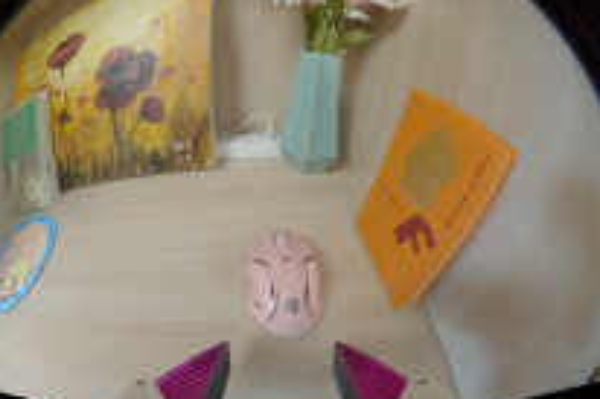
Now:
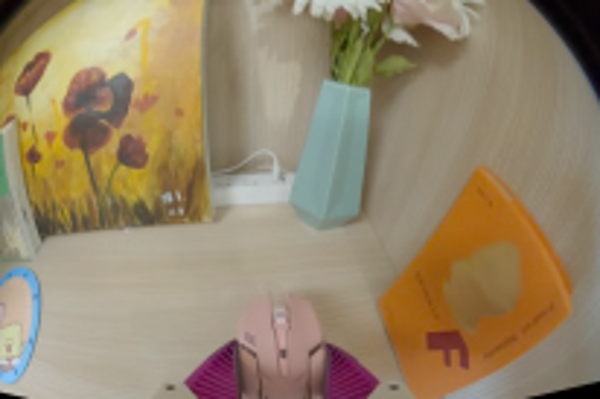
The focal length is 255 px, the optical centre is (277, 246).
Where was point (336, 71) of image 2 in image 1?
[310, 44]
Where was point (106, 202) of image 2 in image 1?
[126, 152]
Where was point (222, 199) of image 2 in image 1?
[224, 152]
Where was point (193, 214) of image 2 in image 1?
[199, 159]
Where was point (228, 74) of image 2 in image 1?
[230, 55]
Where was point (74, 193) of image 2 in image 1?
[98, 146]
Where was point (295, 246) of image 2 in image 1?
[283, 184]
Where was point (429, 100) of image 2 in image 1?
[385, 60]
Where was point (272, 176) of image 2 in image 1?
[266, 134]
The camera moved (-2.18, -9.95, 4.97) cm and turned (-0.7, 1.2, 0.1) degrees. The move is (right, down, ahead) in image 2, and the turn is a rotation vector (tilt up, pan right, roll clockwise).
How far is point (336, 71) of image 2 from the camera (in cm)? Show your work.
Match in image 1: (310, 44)
Lens distortion: too large to triangulate
Depth ≈ 20.9 cm
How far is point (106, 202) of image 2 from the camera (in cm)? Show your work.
Match in image 1: (126, 152)
Lens distortion: too large to triangulate
Depth ≈ 29.3 cm
